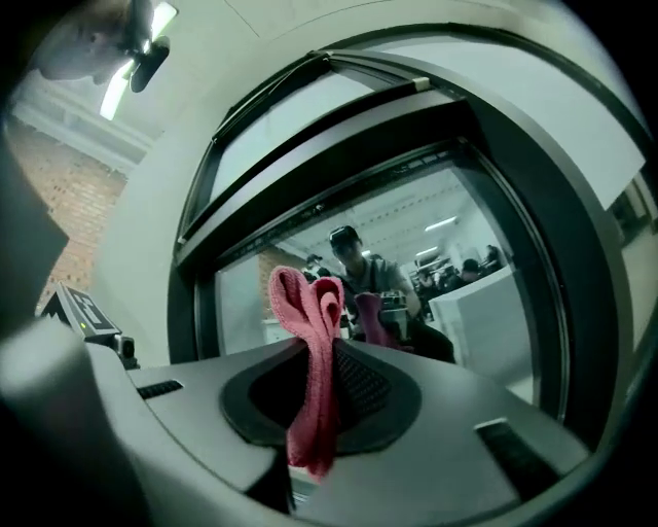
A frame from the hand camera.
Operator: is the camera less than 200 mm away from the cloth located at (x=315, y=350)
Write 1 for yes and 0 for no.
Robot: 1
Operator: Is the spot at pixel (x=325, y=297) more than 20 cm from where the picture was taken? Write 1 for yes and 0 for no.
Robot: 0
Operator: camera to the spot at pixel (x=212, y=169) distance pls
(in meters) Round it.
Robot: 0.64
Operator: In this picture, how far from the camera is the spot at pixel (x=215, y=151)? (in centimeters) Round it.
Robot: 68
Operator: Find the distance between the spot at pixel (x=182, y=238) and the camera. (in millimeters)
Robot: 437
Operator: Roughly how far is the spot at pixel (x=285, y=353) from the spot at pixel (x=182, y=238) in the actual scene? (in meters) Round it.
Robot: 0.62
